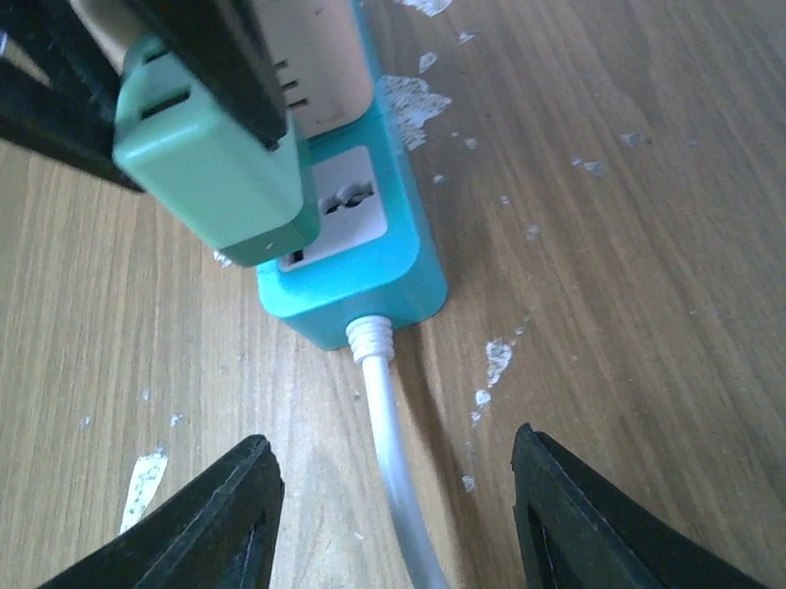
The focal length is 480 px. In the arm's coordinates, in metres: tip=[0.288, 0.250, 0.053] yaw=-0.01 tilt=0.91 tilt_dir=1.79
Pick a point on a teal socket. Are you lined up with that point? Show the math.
Teal socket: pixel (247, 196)
Going straight down, the gripper lands at: (441, 475)
Gap right in the picture: about -0.027 m
Gap up in the picture: about 0.053 m
Picture right, in the arm's axes = (cos(yaw), sin(yaw)) = (cos(-0.01), sin(-0.01)) = (1.000, -0.010)
Picture up, in the arm's axes = (-sin(yaw), cos(yaw)) = (0.010, 1.000)
Move = gap right * picture right + gap up * picture up = -0.027 * (1.000, -0.010) + 0.053 * (0.010, 1.000) = (-0.026, 0.053) m
New position = tip + move = (0.288, 0.250) + (-0.026, 0.053) = (0.262, 0.303) m
Distance to move = sqrt((-0.026)^2 + 0.053^2) = 0.059 m
Lined up (within 0.02 m)? 0.059 >= 0.02, so no
